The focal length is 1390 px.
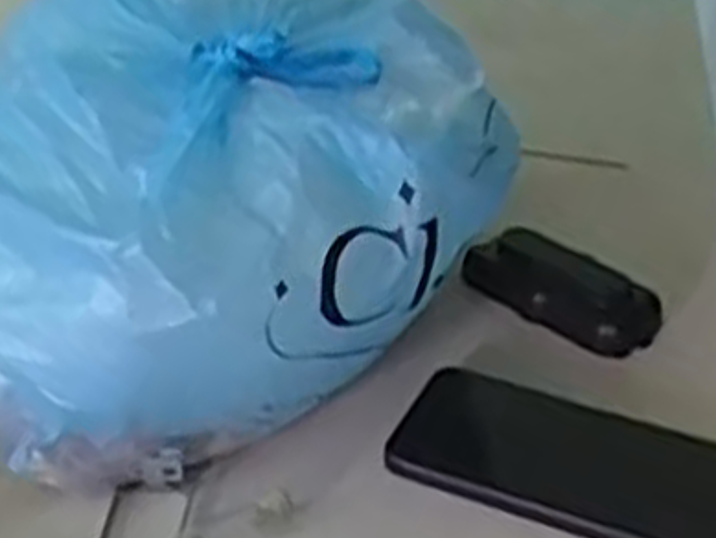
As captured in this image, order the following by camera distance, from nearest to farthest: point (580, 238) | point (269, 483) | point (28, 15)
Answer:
point (269, 483) < point (28, 15) < point (580, 238)

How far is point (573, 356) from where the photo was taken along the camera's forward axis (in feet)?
2.407

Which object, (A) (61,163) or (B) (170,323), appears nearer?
(B) (170,323)

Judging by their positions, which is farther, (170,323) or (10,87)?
(10,87)

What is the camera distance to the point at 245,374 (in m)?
0.610

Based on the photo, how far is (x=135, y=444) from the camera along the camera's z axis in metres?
0.630

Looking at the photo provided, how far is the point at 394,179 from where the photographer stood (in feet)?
1.999

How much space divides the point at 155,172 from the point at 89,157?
4.0 cm

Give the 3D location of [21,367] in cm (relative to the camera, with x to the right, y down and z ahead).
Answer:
(-14.8, 4.3, 60.8)

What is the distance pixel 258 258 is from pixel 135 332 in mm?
60

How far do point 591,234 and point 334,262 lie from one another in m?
0.387

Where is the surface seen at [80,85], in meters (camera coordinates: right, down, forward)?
(-0.129, -0.085, 0.642)

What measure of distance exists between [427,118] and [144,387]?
177 mm

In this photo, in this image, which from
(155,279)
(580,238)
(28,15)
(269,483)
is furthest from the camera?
(580,238)

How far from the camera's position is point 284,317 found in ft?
1.921

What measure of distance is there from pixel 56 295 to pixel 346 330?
12.6 cm

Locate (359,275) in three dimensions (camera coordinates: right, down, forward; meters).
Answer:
(0.001, 0.003, 0.596)

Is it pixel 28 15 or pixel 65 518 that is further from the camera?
pixel 28 15

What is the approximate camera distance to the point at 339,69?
26.76 inches

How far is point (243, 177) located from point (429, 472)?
0.161 meters

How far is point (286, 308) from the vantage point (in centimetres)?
58.3

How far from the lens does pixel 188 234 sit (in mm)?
587

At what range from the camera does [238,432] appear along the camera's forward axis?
2.125ft
